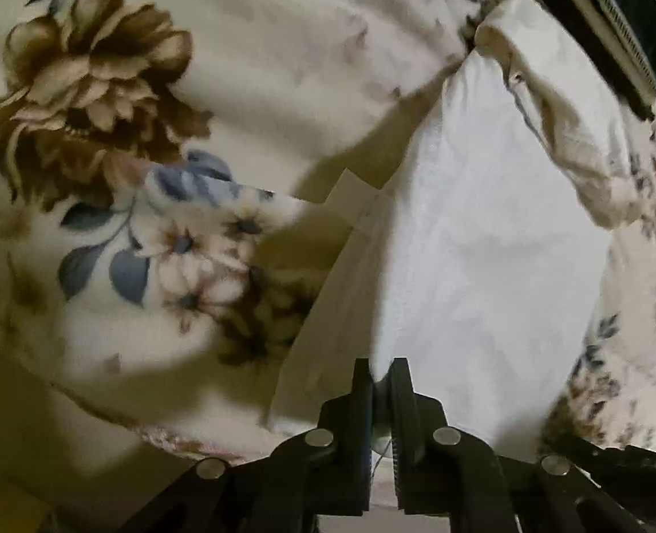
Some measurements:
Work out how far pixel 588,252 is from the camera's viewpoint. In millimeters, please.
Approx. 227 mm.

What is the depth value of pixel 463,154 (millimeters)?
Approx. 184 mm.

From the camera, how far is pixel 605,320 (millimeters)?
Approx. 248 mm.

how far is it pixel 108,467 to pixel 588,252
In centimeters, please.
Approx. 37.1 cm.

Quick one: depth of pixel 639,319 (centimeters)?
Approx. 27.3 cm.

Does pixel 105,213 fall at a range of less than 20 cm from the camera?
Yep.

